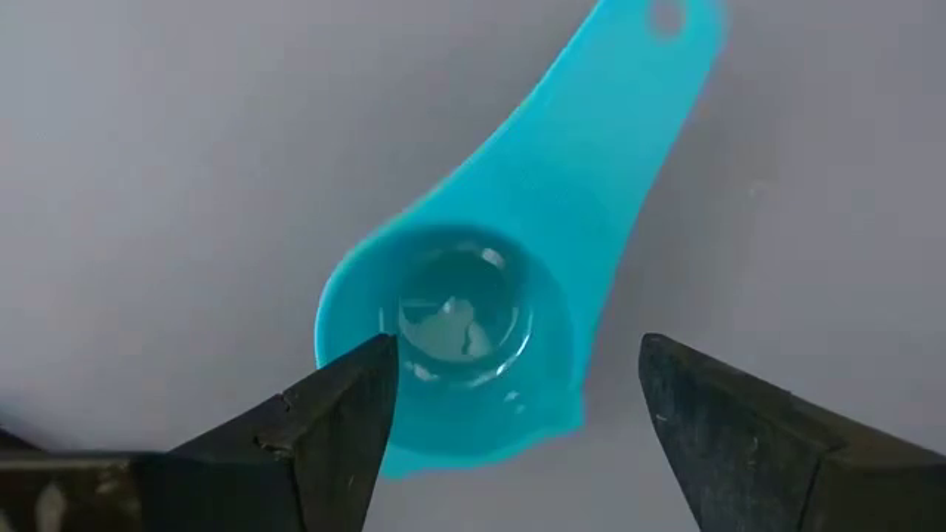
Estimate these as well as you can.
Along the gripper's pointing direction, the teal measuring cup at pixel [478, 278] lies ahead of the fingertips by 0.018 m.
